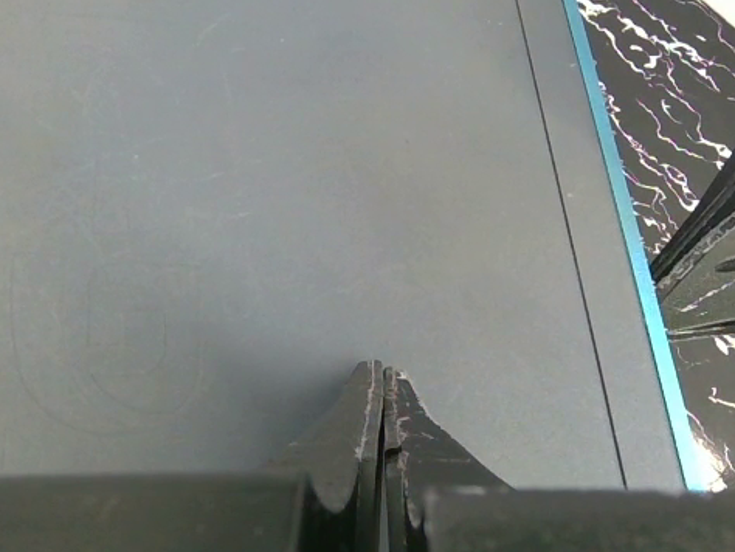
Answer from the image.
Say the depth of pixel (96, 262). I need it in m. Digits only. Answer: 0.169
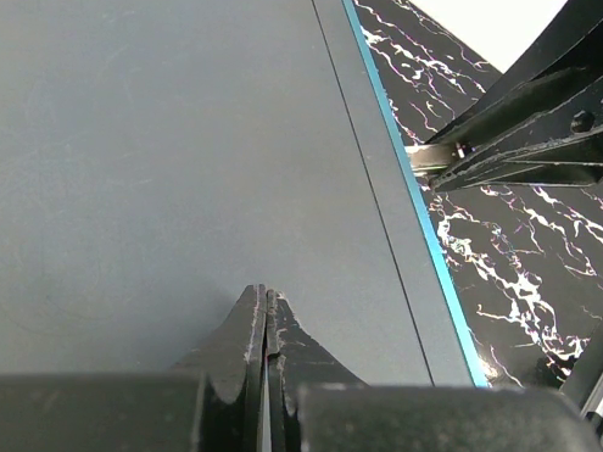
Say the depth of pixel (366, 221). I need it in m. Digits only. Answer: 0.197
